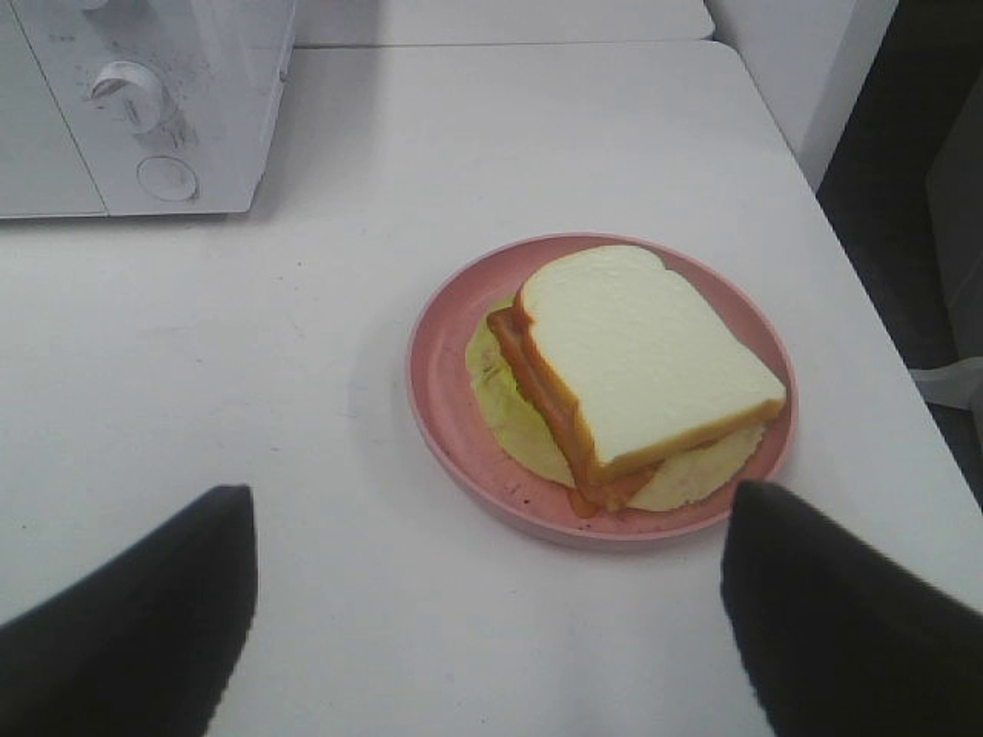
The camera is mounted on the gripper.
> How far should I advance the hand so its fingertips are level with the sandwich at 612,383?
0.245 metres.
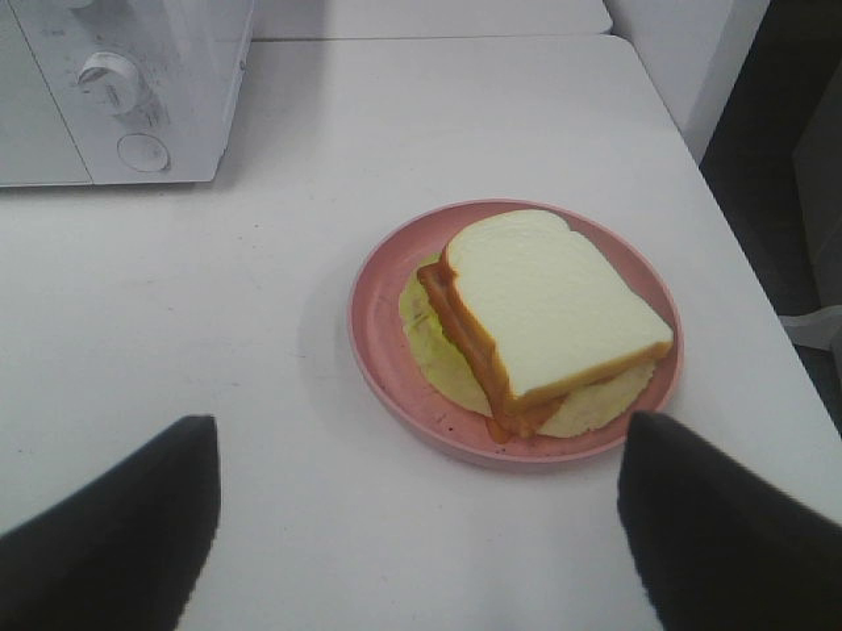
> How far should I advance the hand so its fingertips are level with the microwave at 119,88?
0.353 metres.
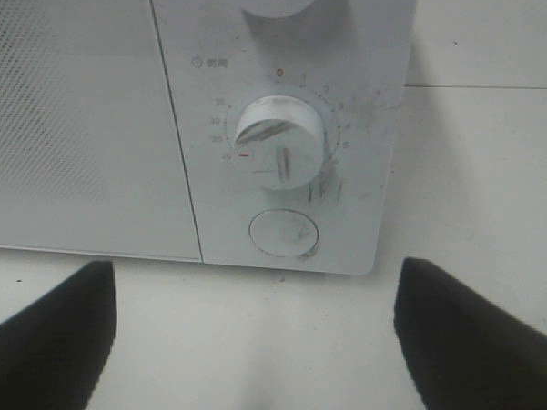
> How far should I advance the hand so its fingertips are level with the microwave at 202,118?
0.090 metres.
